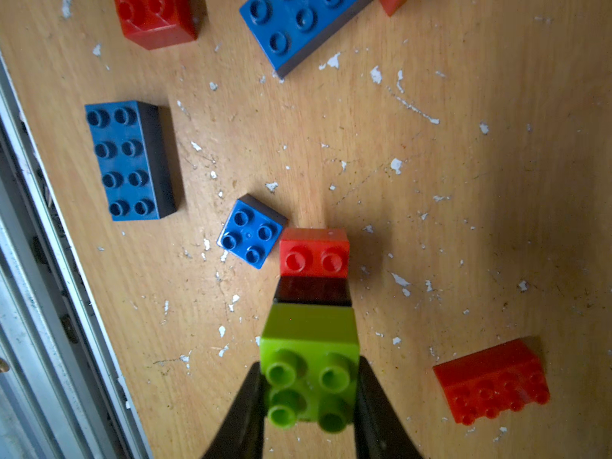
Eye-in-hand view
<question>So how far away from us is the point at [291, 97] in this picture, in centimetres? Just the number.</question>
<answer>15.0</answer>
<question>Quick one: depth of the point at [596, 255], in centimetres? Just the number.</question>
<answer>16.9</answer>
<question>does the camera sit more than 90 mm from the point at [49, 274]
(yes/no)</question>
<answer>Yes</answer>
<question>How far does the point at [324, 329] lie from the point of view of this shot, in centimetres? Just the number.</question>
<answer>8.3</answer>
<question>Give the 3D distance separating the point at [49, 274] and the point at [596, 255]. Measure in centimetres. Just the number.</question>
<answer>40.2</answer>
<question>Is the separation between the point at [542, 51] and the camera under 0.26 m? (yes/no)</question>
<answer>Yes</answer>
